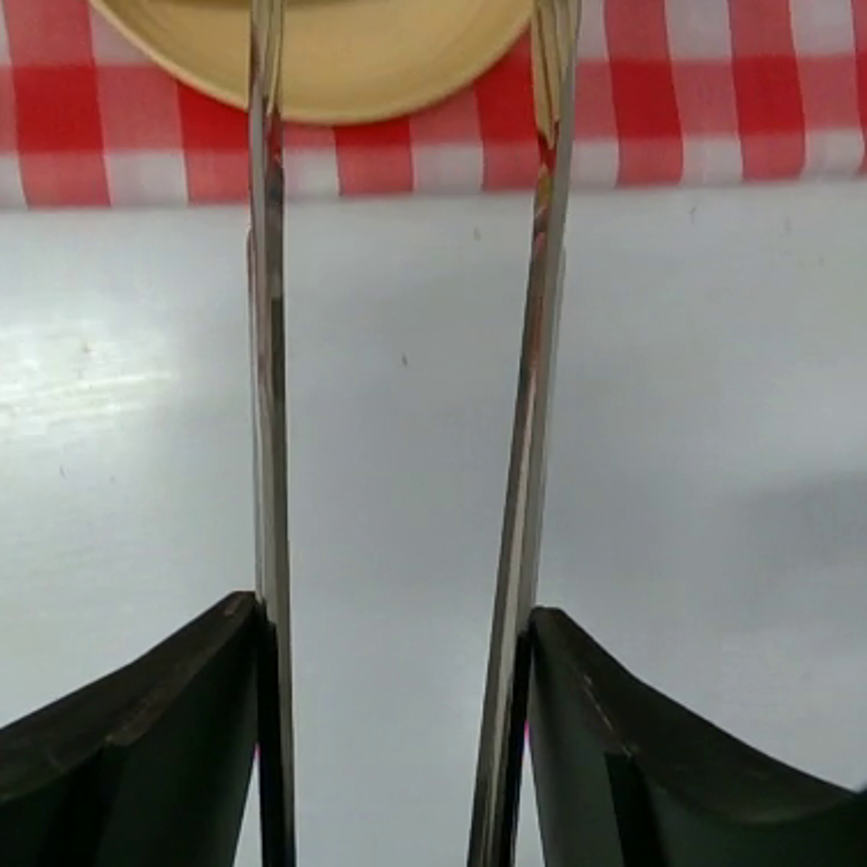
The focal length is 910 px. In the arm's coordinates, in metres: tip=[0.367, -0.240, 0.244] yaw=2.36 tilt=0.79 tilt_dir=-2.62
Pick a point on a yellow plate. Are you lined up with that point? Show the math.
Yellow plate: pixel (399, 31)
Going straight down, the gripper lands at: (273, 489)
Error right in the picture ≈ 0.047 m
Error up in the picture ≈ 0.174 m
Picture right, in the arm's axes = (cos(yaw), sin(yaw)) = (cos(2.36), sin(2.36)) = (-0.710, 0.704)
Picture up, in the arm's axes = (-sin(yaw), cos(yaw)) = (-0.704, -0.710)
Move = error right × picture right + error up × picture up = 0.047 × (-0.710, 0.704) + 0.174 × (-0.704, -0.710) = (-0.156, -0.090) m
Goal = tip + move = (0.367, -0.240) + (-0.156, -0.090) = (0.211, -0.330) m
Distance to move = √((-0.156)² + (-0.090)²) = 0.180 m
Lined up (within 0.02 m)? 0.180 ≥ 0.02, so no
